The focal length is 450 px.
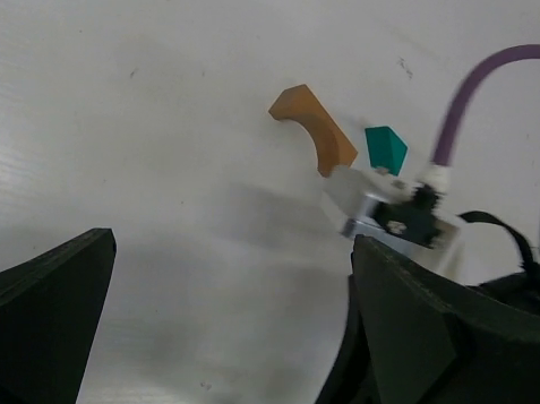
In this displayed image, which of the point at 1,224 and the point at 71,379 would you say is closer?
the point at 71,379

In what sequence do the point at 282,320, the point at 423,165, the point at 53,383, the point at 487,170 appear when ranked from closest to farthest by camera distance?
the point at 53,383
the point at 282,320
the point at 423,165
the point at 487,170

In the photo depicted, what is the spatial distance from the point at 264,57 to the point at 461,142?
27.3cm

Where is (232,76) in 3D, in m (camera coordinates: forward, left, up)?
(0.315, 0.027, 0.090)

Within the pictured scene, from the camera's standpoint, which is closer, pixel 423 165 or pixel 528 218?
pixel 423 165

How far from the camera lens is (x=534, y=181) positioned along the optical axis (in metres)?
0.603

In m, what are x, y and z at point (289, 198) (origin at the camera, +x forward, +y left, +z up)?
(0.347, -0.015, 0.003)

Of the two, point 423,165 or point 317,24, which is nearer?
point 317,24

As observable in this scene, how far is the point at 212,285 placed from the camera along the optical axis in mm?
305

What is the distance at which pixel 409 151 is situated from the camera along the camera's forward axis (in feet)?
1.439

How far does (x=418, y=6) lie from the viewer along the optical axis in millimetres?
449

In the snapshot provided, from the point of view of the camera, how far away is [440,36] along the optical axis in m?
0.472

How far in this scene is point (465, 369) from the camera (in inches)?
2.88

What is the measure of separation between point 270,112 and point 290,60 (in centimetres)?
4.8

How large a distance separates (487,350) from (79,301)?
0.100 metres

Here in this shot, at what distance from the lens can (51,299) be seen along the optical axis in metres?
0.103

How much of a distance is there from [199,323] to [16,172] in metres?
0.149

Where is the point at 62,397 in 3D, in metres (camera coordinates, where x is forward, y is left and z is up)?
(0.111, 0.053, -0.050)

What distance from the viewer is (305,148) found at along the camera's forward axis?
356mm

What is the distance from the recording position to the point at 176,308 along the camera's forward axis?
0.947ft

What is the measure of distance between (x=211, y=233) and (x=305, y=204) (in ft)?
0.289

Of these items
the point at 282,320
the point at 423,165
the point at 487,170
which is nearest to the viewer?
the point at 282,320

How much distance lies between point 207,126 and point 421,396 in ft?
0.794
